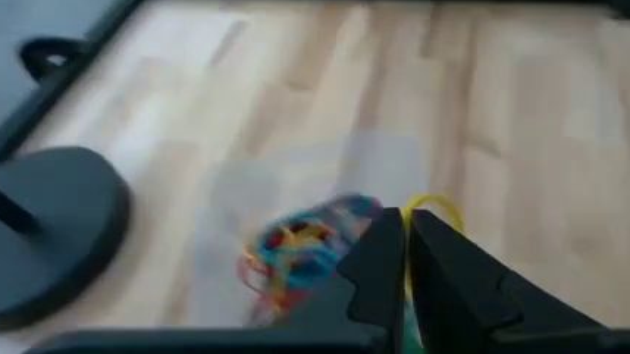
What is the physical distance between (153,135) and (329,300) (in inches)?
16.72

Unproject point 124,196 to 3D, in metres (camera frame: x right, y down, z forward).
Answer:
(-0.152, 0.015, 0.400)

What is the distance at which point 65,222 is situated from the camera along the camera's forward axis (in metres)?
0.38

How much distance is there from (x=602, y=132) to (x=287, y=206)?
0.26 metres

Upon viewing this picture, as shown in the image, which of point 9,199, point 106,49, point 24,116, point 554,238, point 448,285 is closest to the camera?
point 448,285

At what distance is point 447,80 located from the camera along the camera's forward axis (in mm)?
428

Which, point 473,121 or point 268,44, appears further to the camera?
point 268,44

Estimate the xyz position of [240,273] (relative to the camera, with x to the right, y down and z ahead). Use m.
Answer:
(-0.053, 0.069, 0.353)

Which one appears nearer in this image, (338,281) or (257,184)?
(338,281)

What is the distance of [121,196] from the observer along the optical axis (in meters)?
0.40

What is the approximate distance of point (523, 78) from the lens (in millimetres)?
409

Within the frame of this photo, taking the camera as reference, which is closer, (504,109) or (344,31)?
(504,109)

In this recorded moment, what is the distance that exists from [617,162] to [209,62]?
39.7 cm

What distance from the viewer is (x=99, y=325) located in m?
0.35

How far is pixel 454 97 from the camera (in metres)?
0.41

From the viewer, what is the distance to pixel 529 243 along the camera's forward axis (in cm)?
31.8

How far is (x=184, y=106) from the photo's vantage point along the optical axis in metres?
0.47

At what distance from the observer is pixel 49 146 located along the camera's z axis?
478 mm

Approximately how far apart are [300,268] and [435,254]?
0.720ft

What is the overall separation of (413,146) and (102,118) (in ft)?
1.01

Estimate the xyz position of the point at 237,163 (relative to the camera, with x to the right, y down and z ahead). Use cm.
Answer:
(-6.6, -1.2, 41.8)

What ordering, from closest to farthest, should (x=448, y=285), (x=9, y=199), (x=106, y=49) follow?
1. (x=448, y=285)
2. (x=9, y=199)
3. (x=106, y=49)

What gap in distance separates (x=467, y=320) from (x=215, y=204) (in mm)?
348
